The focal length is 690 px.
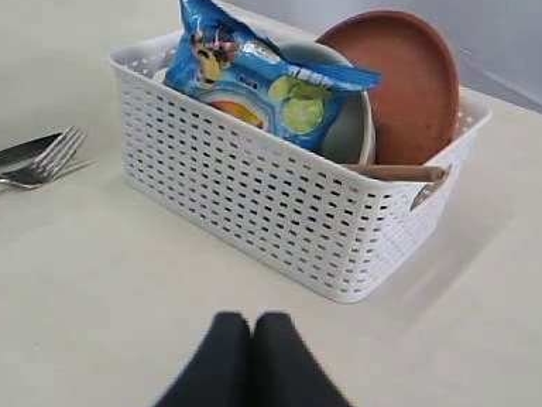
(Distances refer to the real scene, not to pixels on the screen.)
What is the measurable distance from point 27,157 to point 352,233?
0.259 m

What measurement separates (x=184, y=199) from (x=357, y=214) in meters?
0.136

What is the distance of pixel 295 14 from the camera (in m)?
1.069

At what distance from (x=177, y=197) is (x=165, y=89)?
79mm

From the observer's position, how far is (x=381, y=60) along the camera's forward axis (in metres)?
0.458

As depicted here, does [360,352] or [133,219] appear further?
[133,219]

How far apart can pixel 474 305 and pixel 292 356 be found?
352 mm

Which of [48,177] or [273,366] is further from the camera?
[48,177]

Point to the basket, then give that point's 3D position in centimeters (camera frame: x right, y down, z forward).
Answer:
(263, 180), at (-0.5, -1.3, 39.9)

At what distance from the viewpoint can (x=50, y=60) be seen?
0.651m

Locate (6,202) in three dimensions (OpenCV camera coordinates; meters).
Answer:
(-0.176, 0.000, 0.455)

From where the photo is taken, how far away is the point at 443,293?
43.7 centimetres

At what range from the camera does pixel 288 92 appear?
39.0 cm

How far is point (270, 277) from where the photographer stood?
0.427 m

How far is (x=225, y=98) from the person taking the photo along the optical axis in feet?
1.326

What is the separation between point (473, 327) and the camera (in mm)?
415

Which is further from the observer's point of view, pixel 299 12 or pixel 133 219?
pixel 299 12

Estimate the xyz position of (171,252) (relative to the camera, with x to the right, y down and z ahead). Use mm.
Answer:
(-63, 31, 434)
